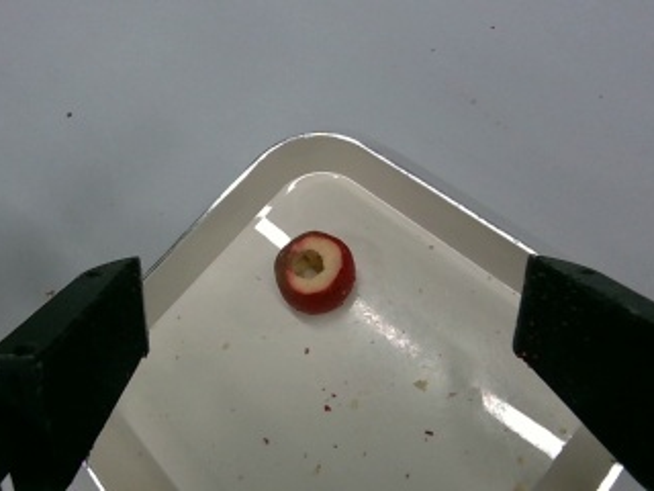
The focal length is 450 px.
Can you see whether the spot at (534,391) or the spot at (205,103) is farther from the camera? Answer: spot at (205,103)
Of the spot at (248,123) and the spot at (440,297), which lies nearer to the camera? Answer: spot at (440,297)
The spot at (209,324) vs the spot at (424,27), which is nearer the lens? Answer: spot at (209,324)
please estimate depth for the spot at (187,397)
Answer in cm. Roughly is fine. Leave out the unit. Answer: 16
